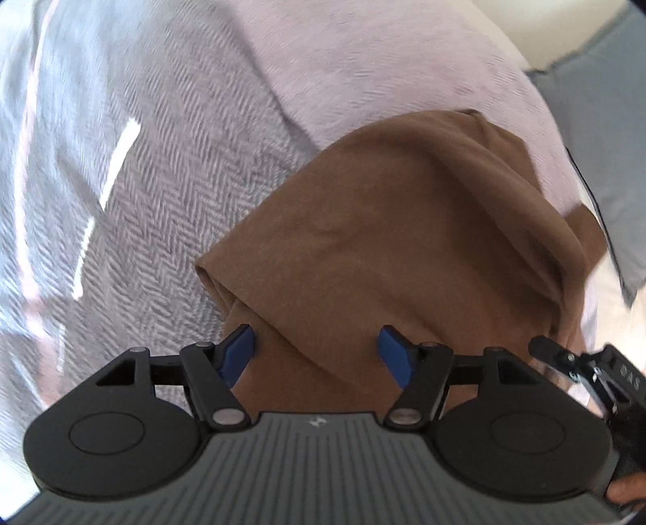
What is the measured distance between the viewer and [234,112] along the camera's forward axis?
235 mm

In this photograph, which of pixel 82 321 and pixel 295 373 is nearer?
pixel 295 373

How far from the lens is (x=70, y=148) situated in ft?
0.694

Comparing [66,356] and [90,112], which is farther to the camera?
[90,112]

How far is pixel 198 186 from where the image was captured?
227 millimetres

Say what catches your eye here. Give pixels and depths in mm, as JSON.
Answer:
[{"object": "brown long-sleeved garment", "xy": [396, 225], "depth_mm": 198}, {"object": "lilac herringbone cover", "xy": [153, 170], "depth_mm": 223}]

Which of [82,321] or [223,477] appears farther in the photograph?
[82,321]

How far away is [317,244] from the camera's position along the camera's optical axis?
0.188 metres

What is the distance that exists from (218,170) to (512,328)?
26.7cm

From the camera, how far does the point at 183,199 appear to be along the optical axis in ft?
0.734

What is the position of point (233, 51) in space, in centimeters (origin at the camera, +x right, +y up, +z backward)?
(-7.9, 20.4, -23.5)

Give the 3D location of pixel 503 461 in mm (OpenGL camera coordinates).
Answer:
(37, -39, -40)

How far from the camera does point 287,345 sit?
160mm

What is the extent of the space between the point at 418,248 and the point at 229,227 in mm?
141

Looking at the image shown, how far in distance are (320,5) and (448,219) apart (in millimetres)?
248

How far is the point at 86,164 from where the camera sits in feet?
0.699

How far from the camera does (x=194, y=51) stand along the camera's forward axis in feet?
0.766

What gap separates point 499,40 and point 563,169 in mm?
316
